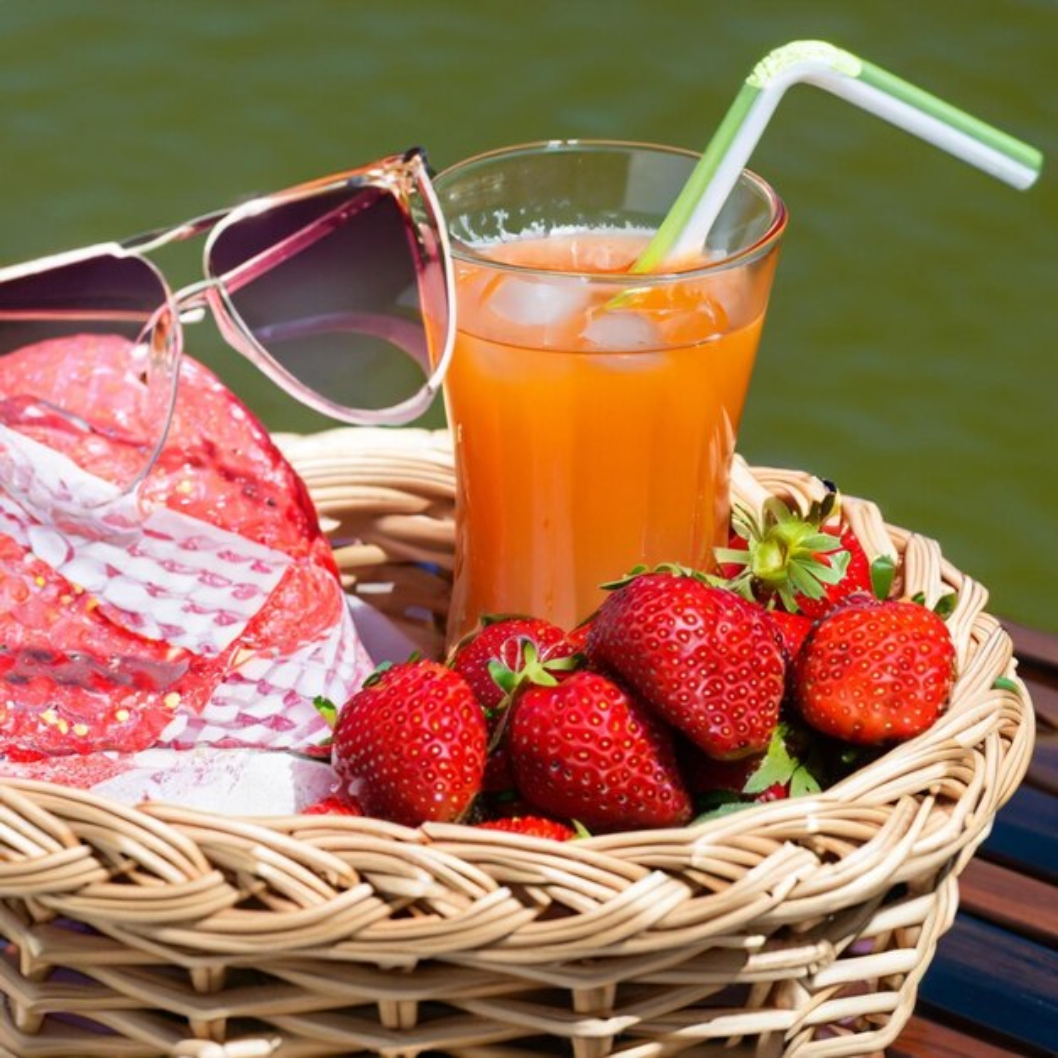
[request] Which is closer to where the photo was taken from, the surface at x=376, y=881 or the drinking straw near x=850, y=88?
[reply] The surface at x=376, y=881
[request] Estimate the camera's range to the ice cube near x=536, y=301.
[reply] 59.2 cm
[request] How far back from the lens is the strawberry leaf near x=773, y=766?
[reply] 55.0 cm
